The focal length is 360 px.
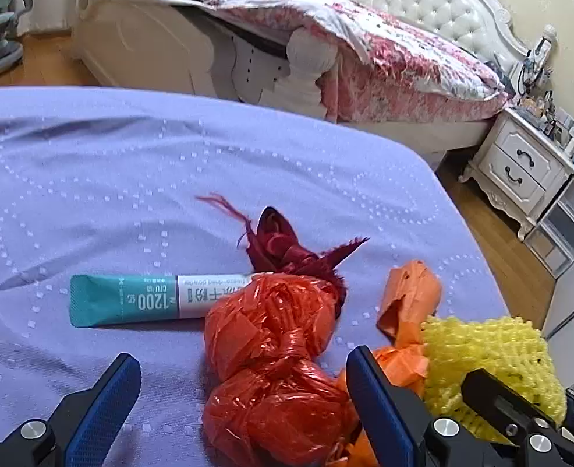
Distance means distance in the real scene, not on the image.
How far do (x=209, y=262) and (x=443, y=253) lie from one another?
6.78 inches

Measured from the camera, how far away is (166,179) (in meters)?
0.219

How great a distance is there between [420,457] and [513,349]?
102mm

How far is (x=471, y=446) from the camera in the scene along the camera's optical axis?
0.208 feet

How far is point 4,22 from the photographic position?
125.5cm

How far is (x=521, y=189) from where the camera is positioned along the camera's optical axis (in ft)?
5.458

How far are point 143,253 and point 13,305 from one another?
0.237 feet

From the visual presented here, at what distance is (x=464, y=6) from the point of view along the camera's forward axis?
71.74 inches

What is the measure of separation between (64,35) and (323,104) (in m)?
2.423

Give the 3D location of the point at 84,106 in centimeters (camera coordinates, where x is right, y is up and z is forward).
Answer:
(-16.3, 11.0, 24.9)

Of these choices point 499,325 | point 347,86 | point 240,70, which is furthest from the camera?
point 240,70

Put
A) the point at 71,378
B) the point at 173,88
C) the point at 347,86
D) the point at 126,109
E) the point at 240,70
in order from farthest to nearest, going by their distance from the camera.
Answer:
the point at 173,88
the point at 240,70
the point at 347,86
the point at 126,109
the point at 71,378

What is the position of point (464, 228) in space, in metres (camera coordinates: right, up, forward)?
(0.158, 0.008, 0.289)

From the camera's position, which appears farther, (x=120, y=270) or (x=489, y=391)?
(x=120, y=270)

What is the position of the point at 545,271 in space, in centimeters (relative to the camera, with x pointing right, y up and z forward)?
(147.8, -17.1, 163.0)

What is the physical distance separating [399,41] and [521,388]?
110.6 centimetres

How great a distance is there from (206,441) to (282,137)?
0.244 m

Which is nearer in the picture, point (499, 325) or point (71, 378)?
point (71, 378)

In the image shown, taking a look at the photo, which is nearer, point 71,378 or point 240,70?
point 71,378

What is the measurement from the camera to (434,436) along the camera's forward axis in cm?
6.8

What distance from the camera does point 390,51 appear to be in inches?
30.31

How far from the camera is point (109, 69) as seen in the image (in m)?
1.366

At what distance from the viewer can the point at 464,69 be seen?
1.322 metres
